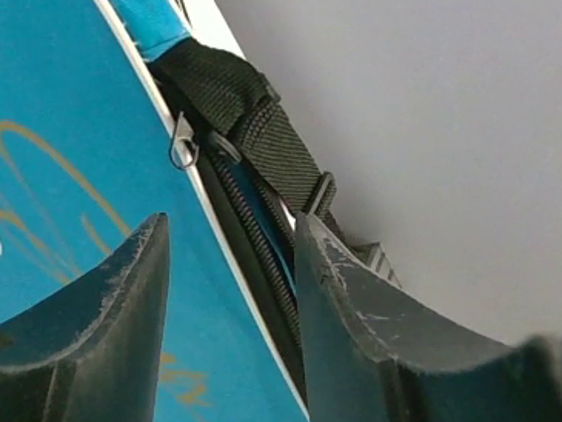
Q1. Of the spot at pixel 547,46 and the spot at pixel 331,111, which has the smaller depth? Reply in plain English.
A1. Looking at the spot at pixel 547,46 and the spot at pixel 331,111, what sits nearer the lens is the spot at pixel 547,46.

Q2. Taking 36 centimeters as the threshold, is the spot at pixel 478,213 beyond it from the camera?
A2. Yes.

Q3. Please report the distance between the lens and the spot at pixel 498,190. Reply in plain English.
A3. The z-distance from the camera to the spot at pixel 498,190 is 73.2 centimeters.

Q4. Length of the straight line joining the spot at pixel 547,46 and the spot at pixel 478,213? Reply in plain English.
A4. The real-world distance between the spot at pixel 547,46 and the spot at pixel 478,213 is approximately 22.5 centimeters.

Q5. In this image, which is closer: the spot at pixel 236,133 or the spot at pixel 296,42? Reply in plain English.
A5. In this photo, of the spot at pixel 236,133 and the spot at pixel 296,42, the one closer to the camera is the spot at pixel 236,133.

